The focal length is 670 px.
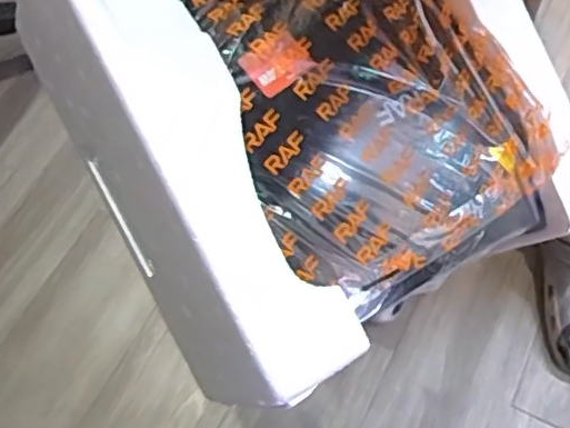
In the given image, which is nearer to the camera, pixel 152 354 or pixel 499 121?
pixel 499 121

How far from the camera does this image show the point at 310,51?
34.3 centimetres

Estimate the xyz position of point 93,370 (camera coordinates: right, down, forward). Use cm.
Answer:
(-23.5, 19.3, 82.4)

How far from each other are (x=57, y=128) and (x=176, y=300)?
2.457ft

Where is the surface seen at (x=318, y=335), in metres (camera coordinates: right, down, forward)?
(0.015, 0.055, 0.303)

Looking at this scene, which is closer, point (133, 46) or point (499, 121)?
point (133, 46)

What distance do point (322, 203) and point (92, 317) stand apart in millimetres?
607

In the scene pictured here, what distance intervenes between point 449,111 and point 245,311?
0.543ft

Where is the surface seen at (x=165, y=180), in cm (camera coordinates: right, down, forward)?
(-5.2, -1.4, 29.0)

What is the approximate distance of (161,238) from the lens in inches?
12.72

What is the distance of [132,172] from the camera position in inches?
12.48

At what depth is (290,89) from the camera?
33.7cm

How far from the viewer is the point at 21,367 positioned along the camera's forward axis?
82.2 cm

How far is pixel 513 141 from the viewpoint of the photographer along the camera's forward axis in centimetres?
39.1

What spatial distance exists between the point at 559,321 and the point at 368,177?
0.59 metres

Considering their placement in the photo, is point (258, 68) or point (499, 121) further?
point (499, 121)

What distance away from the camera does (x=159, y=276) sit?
35.2cm

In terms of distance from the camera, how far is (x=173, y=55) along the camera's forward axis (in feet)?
1.00

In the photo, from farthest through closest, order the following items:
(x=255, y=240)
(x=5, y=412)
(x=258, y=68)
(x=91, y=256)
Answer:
(x=91, y=256)
(x=5, y=412)
(x=258, y=68)
(x=255, y=240)

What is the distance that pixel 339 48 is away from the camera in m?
0.35

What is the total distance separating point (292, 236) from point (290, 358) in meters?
0.06

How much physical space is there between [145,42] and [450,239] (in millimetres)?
182

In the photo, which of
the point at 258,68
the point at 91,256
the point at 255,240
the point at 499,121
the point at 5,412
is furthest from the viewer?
the point at 91,256
